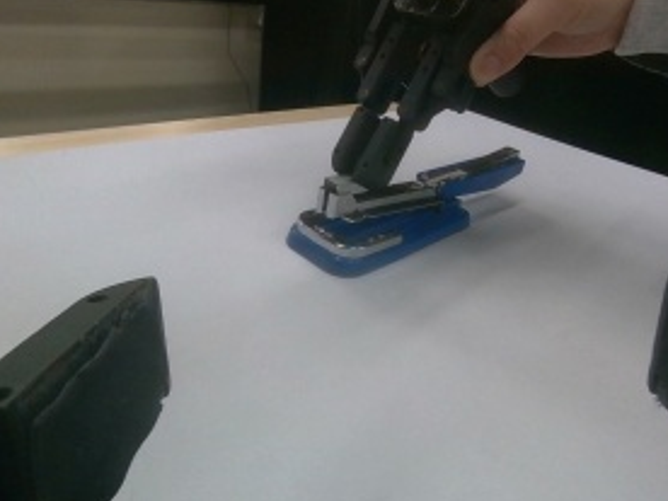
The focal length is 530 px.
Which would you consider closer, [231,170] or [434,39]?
[434,39]

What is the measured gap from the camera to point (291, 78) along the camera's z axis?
1620mm

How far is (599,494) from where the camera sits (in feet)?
0.594

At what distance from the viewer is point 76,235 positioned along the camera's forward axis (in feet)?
0.943

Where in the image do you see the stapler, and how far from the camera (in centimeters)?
(388, 226), 31.7 centimeters

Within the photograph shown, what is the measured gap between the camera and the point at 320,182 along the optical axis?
405 mm

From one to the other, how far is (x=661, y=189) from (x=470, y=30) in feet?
1.241

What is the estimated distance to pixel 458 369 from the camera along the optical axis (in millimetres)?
233

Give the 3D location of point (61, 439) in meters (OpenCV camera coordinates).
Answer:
(-0.032, 0.023, 0.063)

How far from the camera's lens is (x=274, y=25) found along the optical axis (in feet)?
5.291

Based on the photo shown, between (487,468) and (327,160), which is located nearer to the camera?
(487,468)

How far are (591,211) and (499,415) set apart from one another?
29.0cm

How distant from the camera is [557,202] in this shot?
0.443m

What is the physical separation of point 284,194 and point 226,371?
18.4 centimetres

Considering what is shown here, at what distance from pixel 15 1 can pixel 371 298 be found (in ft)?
4.798

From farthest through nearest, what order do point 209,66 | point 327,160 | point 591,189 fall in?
point 209,66
point 591,189
point 327,160

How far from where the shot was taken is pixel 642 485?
18.7 cm

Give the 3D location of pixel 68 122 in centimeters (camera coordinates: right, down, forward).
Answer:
(-75.0, -36.4, 151.8)
